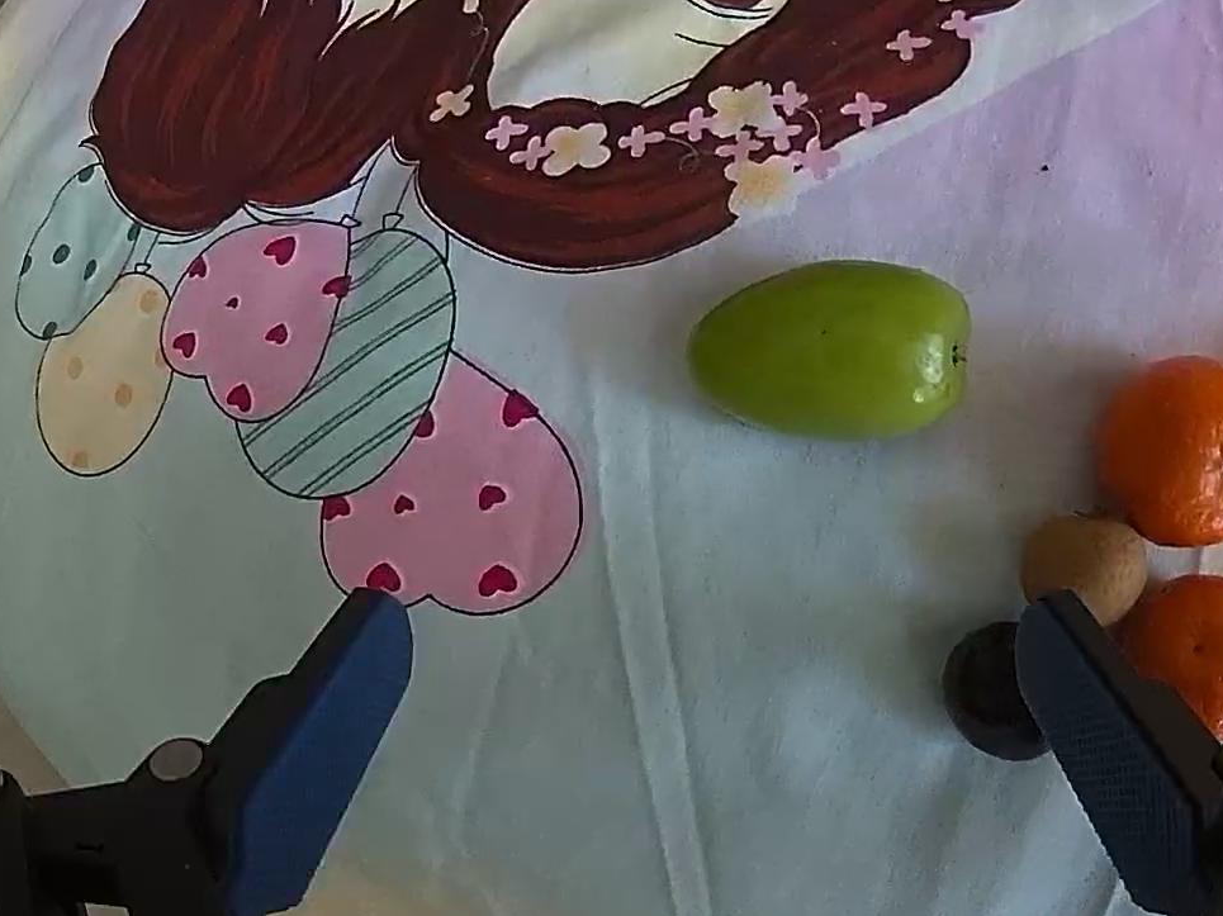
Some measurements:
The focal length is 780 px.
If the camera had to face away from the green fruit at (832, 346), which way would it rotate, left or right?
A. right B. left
B
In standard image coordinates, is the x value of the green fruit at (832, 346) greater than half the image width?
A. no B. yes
B
